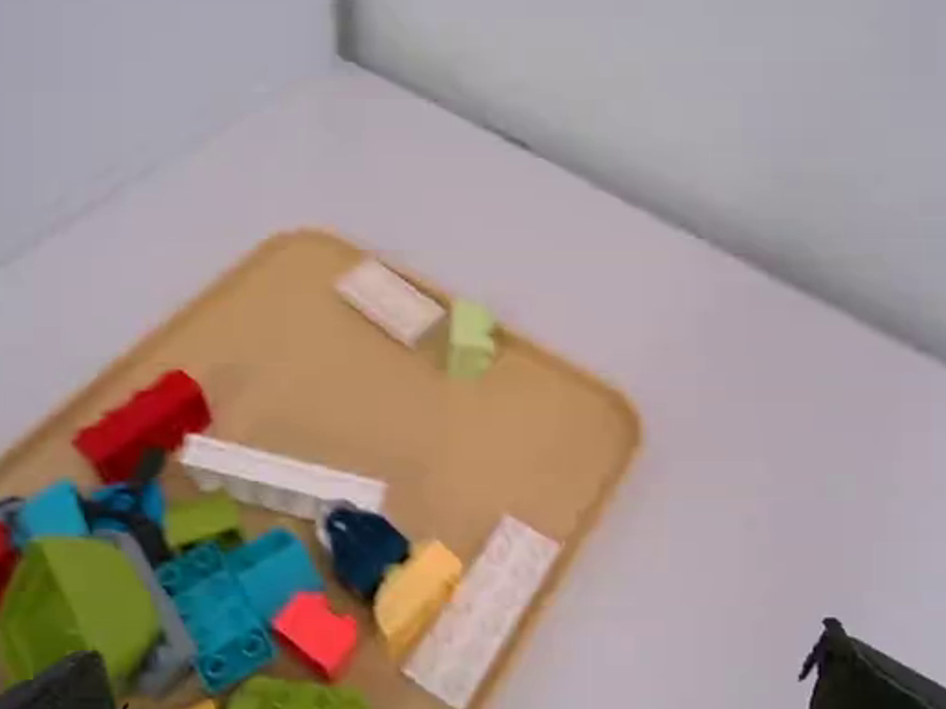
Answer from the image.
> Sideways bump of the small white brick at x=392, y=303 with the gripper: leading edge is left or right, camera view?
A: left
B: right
A
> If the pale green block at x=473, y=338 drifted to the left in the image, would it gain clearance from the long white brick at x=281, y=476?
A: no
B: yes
A
